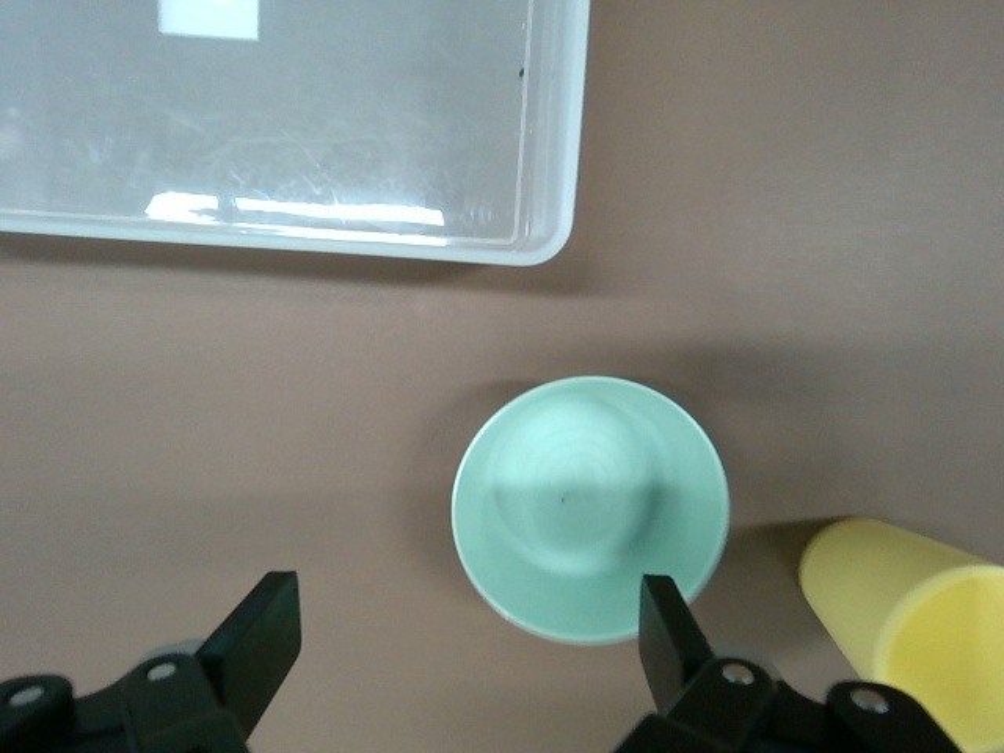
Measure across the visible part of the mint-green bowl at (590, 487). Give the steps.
True size ≈ 12.2 cm
Edges: (471, 581), (705, 435)
Size in pixels = sqrt((705 - 471)^2 + (581 - 435)^2) = 276 px
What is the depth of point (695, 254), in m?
0.289
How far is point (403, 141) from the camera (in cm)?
28.1
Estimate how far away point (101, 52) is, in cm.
27.6
